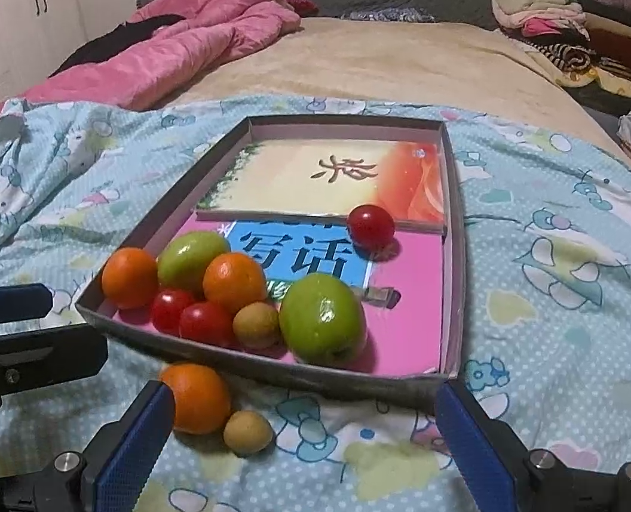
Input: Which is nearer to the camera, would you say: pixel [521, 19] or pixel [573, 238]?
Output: pixel [573, 238]
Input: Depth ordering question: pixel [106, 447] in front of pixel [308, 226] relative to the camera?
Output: yes
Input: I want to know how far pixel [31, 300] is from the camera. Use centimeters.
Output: approx. 14.8 centimeters
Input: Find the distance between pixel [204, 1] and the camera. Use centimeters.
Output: approx. 135.5 centimeters
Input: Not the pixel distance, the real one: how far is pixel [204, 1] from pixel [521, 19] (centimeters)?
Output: approx. 139.1 centimeters
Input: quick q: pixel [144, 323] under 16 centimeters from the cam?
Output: no
